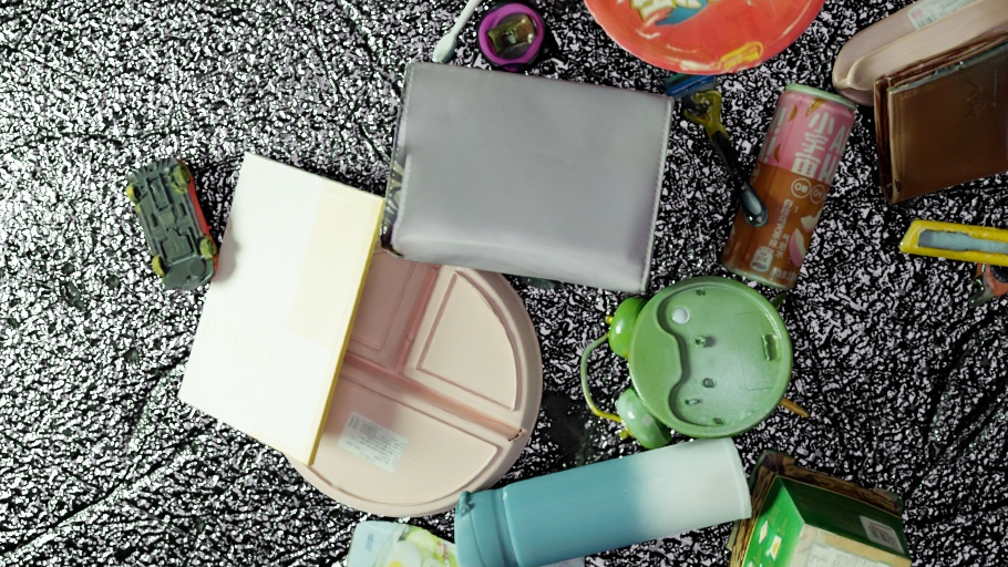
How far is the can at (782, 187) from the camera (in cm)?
75.9
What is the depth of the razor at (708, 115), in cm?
75.9
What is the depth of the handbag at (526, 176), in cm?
74.7
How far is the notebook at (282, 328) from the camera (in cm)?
77.9
